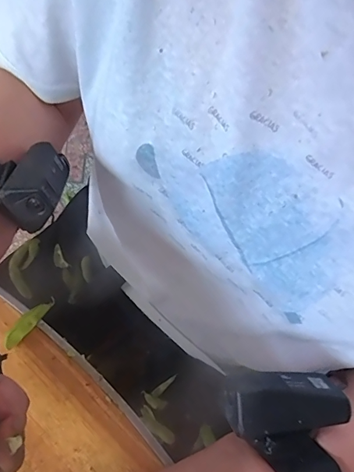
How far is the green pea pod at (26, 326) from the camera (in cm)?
29.1
